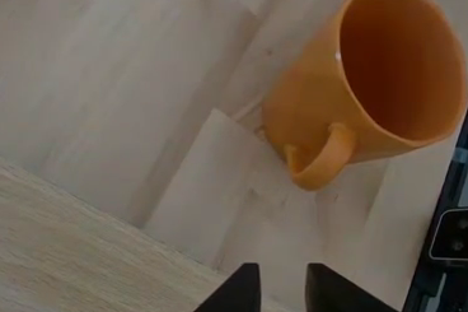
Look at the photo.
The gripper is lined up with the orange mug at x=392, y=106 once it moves 8 centimeters right and 3 centimeters up.
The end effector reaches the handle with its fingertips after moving 2 centimeters right, 0 centimeters up and 11 centimeters forward.
